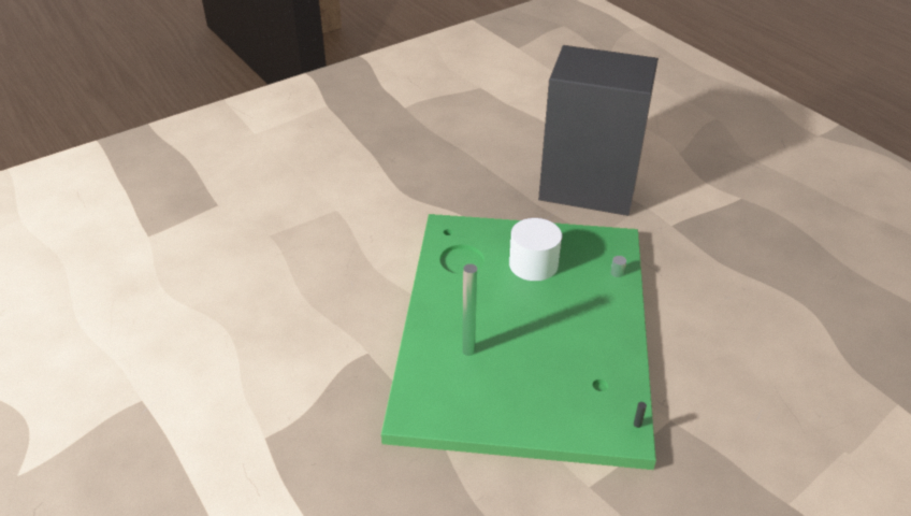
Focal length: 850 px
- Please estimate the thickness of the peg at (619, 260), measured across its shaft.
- 0.3 inches
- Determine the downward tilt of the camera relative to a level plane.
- 42 degrees
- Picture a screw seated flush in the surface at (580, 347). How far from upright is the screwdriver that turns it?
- 0 degrees
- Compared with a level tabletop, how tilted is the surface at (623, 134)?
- 90 degrees
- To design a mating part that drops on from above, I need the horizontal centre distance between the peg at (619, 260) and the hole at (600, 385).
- 3.7 inches
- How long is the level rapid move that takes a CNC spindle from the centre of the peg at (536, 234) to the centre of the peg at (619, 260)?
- 2.1 inches
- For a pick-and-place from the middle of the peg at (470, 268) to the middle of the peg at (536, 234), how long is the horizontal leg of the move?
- 3.3 inches
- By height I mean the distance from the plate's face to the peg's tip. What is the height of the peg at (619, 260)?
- 0.4 inches
